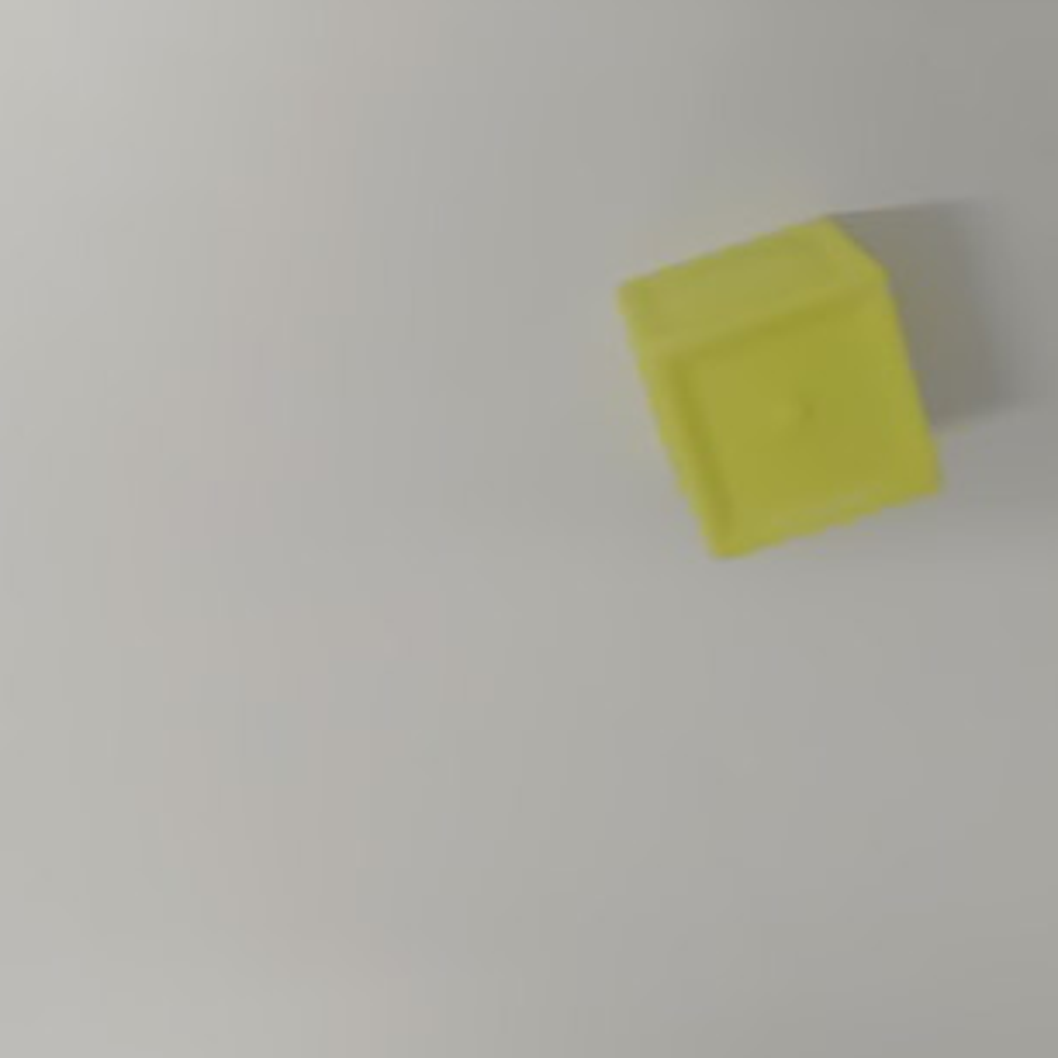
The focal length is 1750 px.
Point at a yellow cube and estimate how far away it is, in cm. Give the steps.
Position in the image: (772, 347)
Edges: (738, 245), (828, 525)
Size in the image = sqrt((828 - 738)^2 + (525 - 245)^2) = 294 px
Physical size: about 7.0 cm
Distance = focal length * physical size / size in the image = 1750 * 7.0 / 294 = 41.7 cm
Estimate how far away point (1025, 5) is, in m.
0.408
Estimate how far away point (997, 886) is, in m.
0.483
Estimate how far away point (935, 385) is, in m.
0.437
